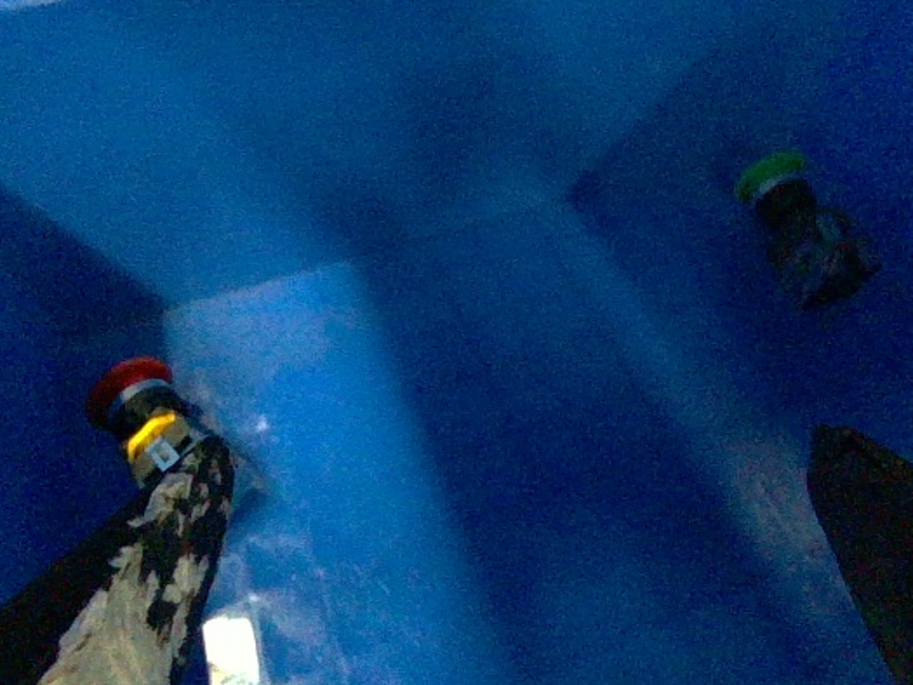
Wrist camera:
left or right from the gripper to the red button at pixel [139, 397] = Left.
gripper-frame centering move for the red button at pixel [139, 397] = 0.13 metres left and 0.10 metres down.
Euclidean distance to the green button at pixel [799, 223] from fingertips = 0.29 metres.
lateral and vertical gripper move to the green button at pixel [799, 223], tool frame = 0.15 metres right and 0.07 metres down.
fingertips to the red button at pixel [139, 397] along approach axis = 0.14 metres.
